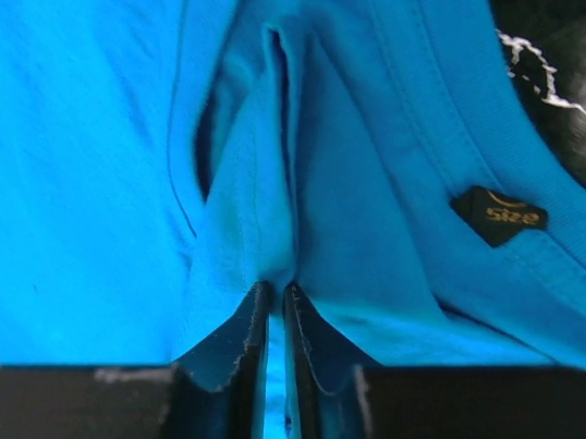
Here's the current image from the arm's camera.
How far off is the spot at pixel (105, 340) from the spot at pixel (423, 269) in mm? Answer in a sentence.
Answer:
I'd say 188 millimeters.
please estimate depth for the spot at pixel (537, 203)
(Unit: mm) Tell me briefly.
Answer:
98 millimeters from the camera.
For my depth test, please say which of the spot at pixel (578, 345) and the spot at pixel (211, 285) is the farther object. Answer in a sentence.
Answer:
That's the spot at pixel (211, 285).
